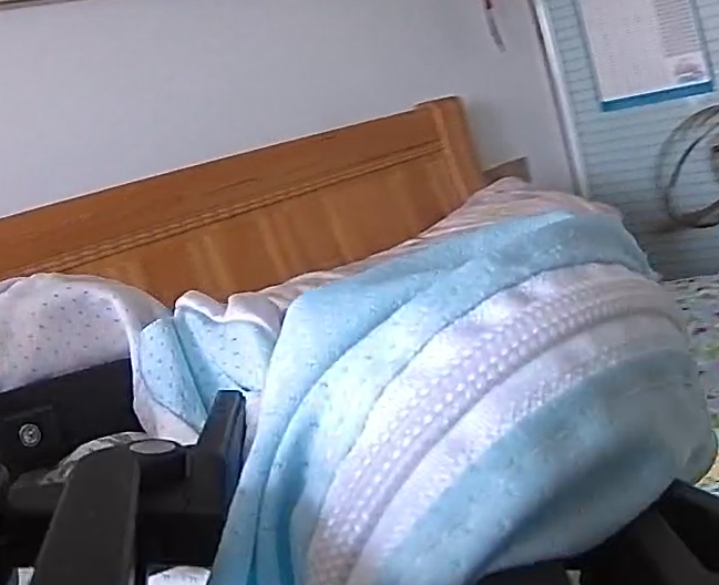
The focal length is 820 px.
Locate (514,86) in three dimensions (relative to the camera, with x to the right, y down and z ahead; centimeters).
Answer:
(49.4, -64.0, 252.4)

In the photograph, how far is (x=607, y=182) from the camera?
2703mm

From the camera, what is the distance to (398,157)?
6.345 feet

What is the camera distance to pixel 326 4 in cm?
199.8

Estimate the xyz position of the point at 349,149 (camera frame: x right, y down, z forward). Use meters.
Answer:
(-0.021, -0.320, 1.835)

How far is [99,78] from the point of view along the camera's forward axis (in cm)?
157.5

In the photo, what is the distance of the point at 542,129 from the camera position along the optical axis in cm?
263.4

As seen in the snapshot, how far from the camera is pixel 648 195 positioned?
261.6cm

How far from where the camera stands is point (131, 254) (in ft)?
4.77

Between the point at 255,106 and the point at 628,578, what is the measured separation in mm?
1847

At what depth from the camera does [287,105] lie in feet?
6.25

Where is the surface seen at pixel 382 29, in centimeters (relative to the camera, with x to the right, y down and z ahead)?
(6.7, -70.1, 213.8)

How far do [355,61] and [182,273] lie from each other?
841 millimetres

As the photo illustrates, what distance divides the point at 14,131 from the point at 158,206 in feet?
1.04

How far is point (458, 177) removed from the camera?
2056mm
